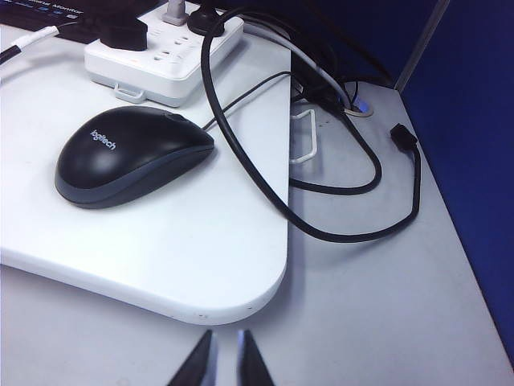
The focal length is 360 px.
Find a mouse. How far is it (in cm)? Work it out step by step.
Location: (129, 155)
Endpoints: (56, 187), (189, 121)
Size in pixels = √((189 - 56)² + (187 - 121)²) = 148 px
Actual size ≈ 9.5 cm
Distance from the camera = focal length · actual size / size in pixels = 360 · 9.5 / 148 = 23.1 cm
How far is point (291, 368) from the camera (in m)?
0.234
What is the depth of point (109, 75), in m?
0.308
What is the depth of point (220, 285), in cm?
20.2
